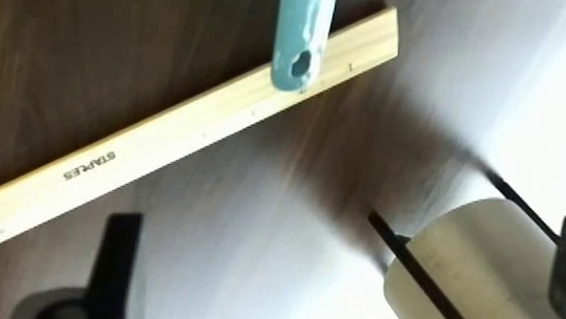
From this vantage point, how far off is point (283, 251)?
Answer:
Roughly 44.9 cm.
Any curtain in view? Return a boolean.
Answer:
False
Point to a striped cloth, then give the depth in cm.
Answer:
Not in this picture.
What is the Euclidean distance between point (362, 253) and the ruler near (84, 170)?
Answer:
Roughly 21.7 cm.
